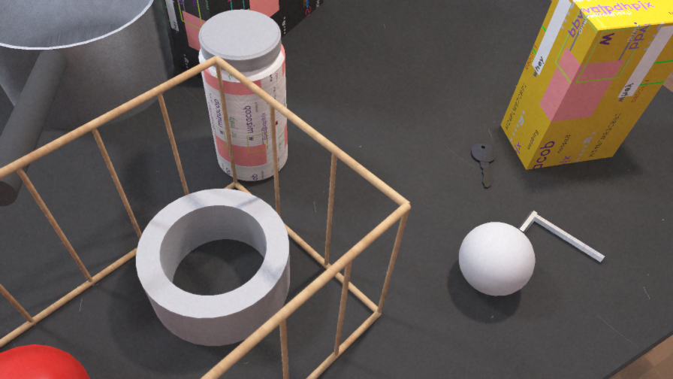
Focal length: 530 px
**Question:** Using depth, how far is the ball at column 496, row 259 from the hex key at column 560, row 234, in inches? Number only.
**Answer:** 4.2

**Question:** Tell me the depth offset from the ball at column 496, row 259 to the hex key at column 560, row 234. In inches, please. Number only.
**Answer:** 2.9

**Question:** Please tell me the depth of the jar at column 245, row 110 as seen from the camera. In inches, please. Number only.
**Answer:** 16.1

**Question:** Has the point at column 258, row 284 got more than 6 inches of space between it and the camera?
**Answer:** Yes.

